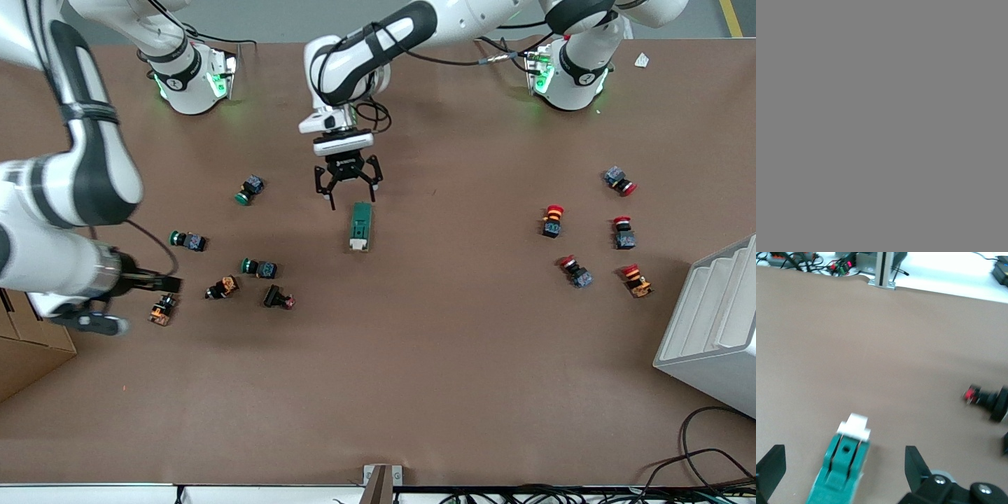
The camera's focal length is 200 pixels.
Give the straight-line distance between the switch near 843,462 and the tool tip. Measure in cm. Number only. 6
